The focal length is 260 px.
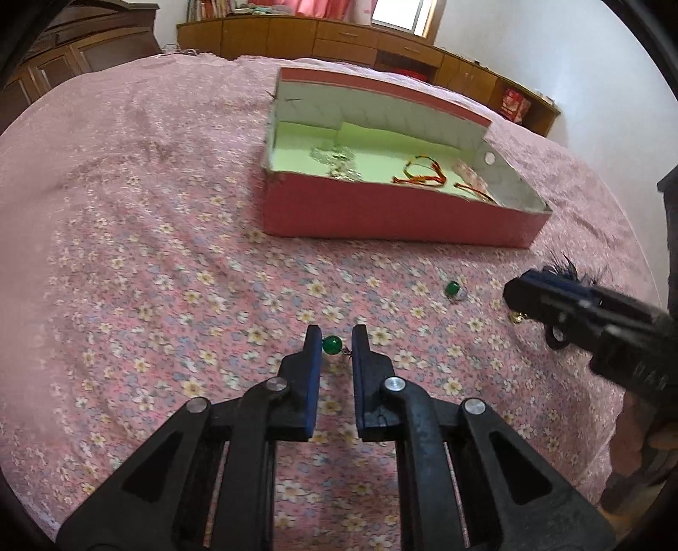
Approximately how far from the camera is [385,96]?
23.4 centimetres

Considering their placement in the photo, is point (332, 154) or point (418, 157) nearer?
point (332, 154)

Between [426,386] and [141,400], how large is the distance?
5.86 inches

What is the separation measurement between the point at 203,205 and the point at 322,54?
2.140 meters

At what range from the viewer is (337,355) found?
5.23 inches

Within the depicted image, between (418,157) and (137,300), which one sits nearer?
(137,300)

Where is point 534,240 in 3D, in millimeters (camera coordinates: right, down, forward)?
(229, -34, 233)

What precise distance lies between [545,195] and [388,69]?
2.152m

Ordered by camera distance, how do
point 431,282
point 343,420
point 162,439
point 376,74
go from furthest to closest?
point 376,74
point 431,282
point 343,420
point 162,439

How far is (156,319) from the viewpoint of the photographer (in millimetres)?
117

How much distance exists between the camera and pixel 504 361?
0.448ft

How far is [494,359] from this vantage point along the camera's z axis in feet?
0.450

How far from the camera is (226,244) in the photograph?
15.6 centimetres

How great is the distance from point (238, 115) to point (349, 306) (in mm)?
304

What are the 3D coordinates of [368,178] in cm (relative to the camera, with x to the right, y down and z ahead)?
(3.1, -8.6, 23.3)

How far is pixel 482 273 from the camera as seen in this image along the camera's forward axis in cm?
18.0

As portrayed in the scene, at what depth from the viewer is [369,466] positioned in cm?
9.6
